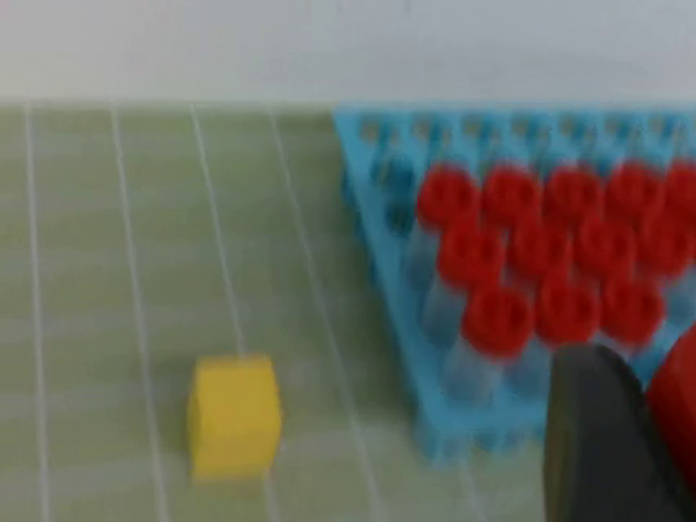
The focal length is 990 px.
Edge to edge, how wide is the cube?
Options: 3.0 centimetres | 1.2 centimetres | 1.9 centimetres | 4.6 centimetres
4.6 centimetres
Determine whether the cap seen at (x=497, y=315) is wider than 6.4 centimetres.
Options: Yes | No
No
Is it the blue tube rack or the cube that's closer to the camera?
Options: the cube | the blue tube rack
the cube
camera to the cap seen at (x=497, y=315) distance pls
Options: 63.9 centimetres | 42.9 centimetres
42.9 centimetres
